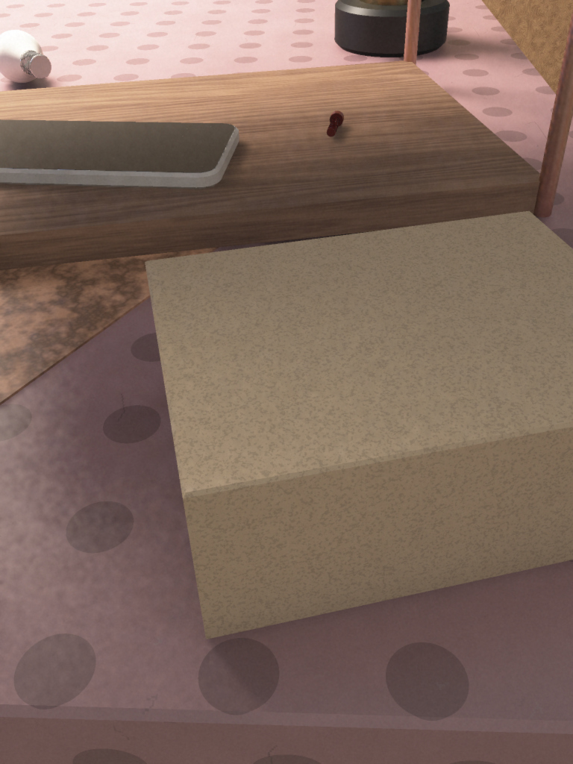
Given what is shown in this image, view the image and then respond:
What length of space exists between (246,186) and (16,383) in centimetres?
15.4

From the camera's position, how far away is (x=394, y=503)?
166 millimetres

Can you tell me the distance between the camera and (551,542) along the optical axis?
0.190 m

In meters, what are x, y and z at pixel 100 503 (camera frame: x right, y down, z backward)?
(-0.056, 0.036, -0.219)

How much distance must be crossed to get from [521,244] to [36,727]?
19.1cm

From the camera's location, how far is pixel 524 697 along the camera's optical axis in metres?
0.168

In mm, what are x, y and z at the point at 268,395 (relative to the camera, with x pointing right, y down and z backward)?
(-4, 3, -174)

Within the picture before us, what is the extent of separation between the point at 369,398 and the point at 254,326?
0.042 metres

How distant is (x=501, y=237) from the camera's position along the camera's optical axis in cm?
23.3

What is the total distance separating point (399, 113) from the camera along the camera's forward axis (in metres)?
0.431

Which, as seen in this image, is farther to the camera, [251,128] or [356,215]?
[251,128]

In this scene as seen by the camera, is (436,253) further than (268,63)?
No

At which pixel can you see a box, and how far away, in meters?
(369,413), 0.168 meters

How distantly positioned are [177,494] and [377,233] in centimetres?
10.5

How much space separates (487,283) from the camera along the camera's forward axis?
212 mm

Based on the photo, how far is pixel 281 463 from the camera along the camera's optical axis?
156 mm

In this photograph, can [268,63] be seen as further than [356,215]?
Yes

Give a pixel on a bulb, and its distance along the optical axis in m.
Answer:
(22, 57), 0.531 m

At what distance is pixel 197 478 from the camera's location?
0.501 feet
